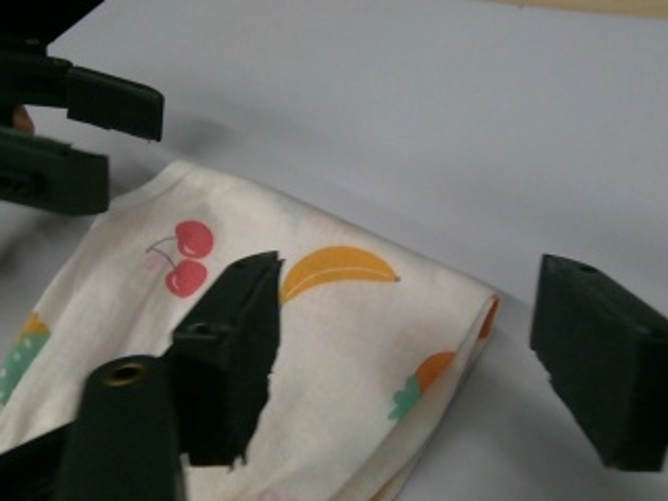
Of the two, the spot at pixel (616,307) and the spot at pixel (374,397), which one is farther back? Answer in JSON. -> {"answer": "spot at pixel (374,397)"}
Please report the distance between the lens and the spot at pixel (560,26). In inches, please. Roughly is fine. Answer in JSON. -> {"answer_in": 8}
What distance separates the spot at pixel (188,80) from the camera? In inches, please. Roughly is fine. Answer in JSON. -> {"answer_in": 12}
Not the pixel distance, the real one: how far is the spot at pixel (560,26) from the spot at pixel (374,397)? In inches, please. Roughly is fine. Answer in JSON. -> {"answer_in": 8}
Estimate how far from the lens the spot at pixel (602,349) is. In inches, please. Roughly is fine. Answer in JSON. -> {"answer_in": 3}
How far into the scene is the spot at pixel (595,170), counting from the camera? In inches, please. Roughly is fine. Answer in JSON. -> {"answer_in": 6}
